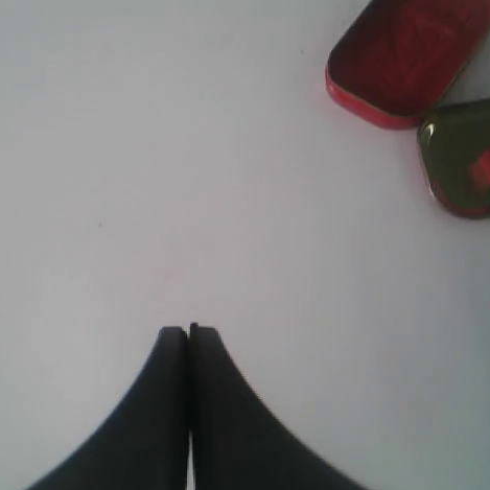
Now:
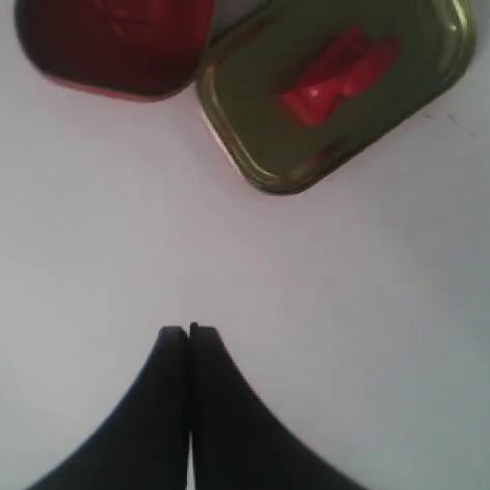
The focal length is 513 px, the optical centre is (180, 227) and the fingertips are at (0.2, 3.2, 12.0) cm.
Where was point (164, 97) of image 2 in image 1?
[398, 122]
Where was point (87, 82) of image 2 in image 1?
[355, 92]
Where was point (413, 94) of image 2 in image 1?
out of view
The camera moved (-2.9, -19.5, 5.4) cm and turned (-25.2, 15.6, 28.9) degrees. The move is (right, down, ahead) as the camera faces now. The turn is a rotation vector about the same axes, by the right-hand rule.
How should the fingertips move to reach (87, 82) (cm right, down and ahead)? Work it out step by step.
Match in image 1: (355, 92)
Lens distortion: small
Corrected for the turn = (355, 92) rotated by (25.2, -15.6, -28.9) degrees = (68, -237)
Shift in y = -237 − 82 = -319 px
Pixels from centre = -237 − 227 = -464 px
Depth = (focal length × move down − pixels from centre × move ahead) ÷ shift = (513 × (-19.5) − (-464) × 5.4) ÷ (-319) = (-10003.5 − (-2505.6)) ÷ (-319) = -7497.9 ÷ (-319) = 23.5 cm
Right of the camera = (x − centre x) × depth ÷ focal length = (87 − 180) × 23.5 ÷ 513 = -4.3 cm
Down from the camera = (y − centre y) × depth ÷ focal length = (82 − 227) × 23.5 ÷ 513 = -6.6 cm
Offset = (right, down, depth) − fingertips = (-4.3, -6.6, 23.5) − (0.2, 3.2, 12.0) = (-4.5, -9.8, 11.5) cm
Would closing now pinch that exact spot? no
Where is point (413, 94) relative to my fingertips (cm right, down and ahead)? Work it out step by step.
Match in image 1: out of view, so can't triangulate
Depth by eye ≈ 25.2 cm
Right of the camera = (x − centre x) × depth ÷ focal length = (413 − 180) × 25.2 ÷ 513 = 11.4 cm
Down from the camera = (y − centre y) × depth ÷ focal length = (94 − 227) × 25.2 ÷ 513 = -6.5 cm
Offset = (right, down, depth) − fingertips = (11.4, -6.5, 25.2) − (0.2, 3.2, 12.0) = (11.2, -9.7, 13.2) cm
Would closing now pinch that exact spot? no
